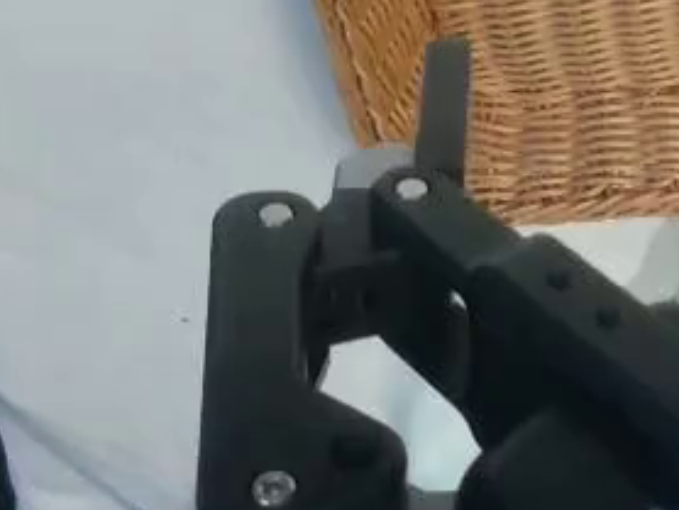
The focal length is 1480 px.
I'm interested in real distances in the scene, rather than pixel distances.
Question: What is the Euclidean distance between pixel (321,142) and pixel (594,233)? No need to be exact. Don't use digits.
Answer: fourteen centimetres

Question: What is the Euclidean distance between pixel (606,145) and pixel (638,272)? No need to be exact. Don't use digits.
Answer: ten centimetres

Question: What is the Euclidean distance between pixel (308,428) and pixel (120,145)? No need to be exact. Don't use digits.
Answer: fifty-eight centimetres

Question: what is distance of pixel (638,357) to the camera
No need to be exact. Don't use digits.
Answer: fourteen centimetres

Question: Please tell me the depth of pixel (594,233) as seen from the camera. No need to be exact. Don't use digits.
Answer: seventy centimetres

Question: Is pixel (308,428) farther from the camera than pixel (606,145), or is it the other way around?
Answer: pixel (606,145)

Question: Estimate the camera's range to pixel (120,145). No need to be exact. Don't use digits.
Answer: seventy-two centimetres

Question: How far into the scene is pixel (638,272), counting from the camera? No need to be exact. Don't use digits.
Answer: seventy-two centimetres

